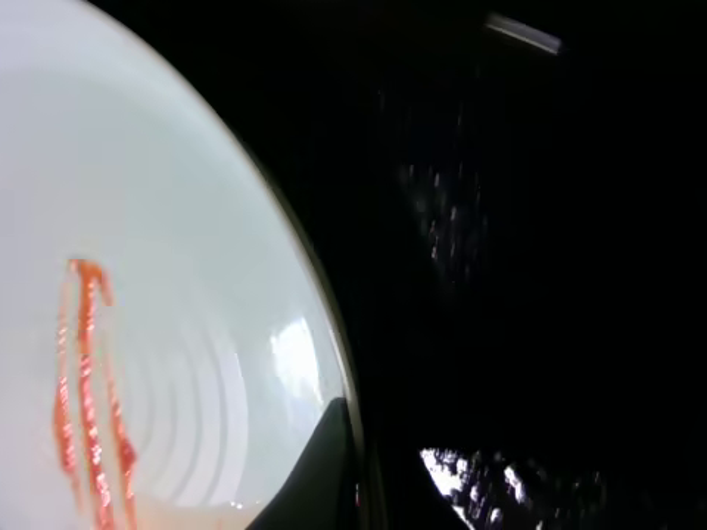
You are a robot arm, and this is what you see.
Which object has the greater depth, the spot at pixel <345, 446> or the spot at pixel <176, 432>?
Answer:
The spot at pixel <176, 432>.
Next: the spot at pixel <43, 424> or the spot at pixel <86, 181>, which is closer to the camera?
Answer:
The spot at pixel <86, 181>.
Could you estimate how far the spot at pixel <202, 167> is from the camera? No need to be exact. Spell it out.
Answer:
Ten centimetres.
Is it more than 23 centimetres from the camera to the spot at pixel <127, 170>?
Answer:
Nope.
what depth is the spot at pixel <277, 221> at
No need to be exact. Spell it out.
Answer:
Ten centimetres.
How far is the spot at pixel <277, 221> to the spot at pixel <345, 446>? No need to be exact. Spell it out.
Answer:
Five centimetres.
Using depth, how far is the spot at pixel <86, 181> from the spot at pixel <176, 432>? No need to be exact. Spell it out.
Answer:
Six centimetres.
